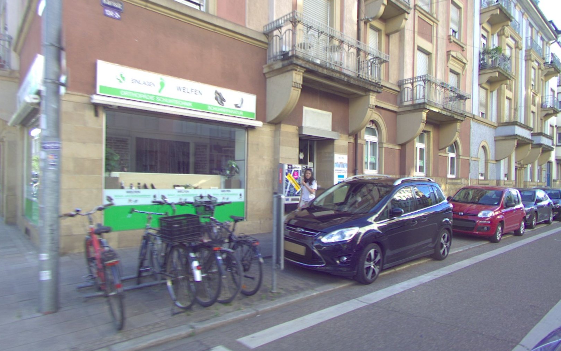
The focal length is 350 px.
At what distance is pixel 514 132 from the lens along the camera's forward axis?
70.6 feet

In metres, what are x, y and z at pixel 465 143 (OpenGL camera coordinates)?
(9.67, 1.60, -18.71)

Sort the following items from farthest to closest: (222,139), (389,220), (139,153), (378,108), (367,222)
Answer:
(222,139)
(378,108)
(139,153)
(389,220)
(367,222)

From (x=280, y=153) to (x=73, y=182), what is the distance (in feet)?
16.4

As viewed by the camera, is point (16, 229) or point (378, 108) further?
point (378, 108)

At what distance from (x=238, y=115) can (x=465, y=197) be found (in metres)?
7.33

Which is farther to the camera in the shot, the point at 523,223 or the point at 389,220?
the point at 523,223

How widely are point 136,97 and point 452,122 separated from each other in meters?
13.9

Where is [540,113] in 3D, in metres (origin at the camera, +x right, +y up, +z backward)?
(20.38, 4.64, -28.43)

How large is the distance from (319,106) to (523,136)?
701 inches

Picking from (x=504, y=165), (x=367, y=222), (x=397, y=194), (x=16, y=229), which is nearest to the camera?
(x=367, y=222)

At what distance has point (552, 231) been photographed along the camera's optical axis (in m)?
12.1

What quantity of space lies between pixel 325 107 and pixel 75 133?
22.6 ft

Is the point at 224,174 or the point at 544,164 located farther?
the point at 544,164

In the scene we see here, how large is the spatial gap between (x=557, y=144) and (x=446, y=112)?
1999cm

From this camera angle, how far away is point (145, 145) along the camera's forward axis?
11.3 meters

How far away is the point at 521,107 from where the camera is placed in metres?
24.4

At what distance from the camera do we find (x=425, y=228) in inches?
260

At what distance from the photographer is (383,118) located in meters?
13.3

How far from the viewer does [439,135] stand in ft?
52.6

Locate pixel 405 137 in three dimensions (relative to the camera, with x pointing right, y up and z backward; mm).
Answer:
(4861, 1415, -13808)

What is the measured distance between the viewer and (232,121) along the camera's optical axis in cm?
848

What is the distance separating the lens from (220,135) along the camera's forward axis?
45.2 ft
